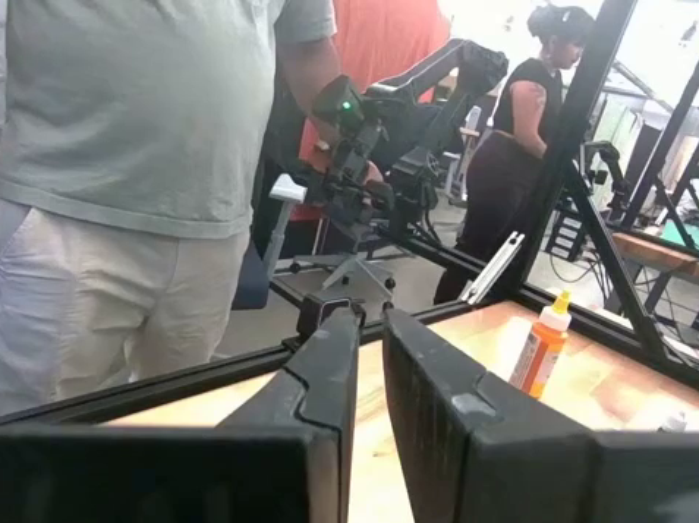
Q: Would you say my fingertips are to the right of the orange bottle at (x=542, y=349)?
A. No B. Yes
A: A
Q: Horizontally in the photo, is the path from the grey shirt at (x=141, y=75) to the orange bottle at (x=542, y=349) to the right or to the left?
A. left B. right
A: B
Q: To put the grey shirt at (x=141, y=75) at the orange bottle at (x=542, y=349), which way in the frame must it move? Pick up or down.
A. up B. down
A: B
